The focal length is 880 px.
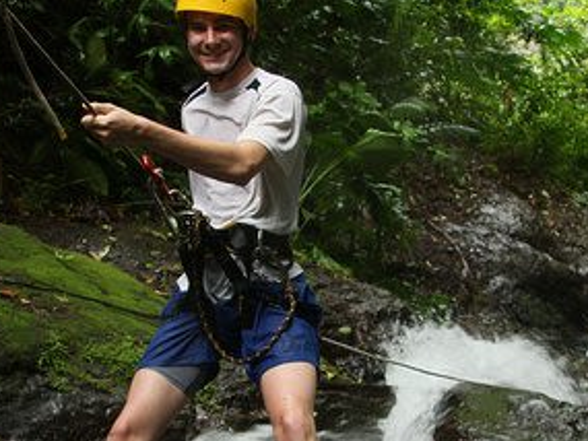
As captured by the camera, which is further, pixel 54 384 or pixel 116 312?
pixel 116 312

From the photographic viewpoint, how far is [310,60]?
825 centimetres

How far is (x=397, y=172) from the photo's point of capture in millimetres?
9758

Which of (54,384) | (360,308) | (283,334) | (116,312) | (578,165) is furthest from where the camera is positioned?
(578,165)

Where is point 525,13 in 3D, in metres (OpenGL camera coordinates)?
(2.71, 2.41, -10.44)

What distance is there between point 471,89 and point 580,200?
356 centimetres

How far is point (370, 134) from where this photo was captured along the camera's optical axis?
23.8 ft

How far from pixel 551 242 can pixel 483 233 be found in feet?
4.26

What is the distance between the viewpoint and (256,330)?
3256mm

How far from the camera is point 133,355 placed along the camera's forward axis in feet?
16.5

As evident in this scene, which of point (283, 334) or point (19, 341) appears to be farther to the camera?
point (19, 341)

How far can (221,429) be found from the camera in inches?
197

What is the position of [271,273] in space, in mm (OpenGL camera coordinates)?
(-83, -199, -3250)

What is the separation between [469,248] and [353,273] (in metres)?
2.18

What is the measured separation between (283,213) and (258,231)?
124mm

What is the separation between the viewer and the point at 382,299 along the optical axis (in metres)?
7.15

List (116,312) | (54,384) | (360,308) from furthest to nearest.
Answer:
(360,308) → (116,312) → (54,384)

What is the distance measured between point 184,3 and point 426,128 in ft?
21.1

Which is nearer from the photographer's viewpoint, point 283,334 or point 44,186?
point 283,334

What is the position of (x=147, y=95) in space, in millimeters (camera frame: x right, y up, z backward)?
(-1150, 970, -7034)

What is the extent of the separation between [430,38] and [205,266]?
6.04 meters

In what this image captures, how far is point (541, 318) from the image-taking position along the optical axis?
31.7 feet

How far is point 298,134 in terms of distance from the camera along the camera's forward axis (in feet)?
10.3
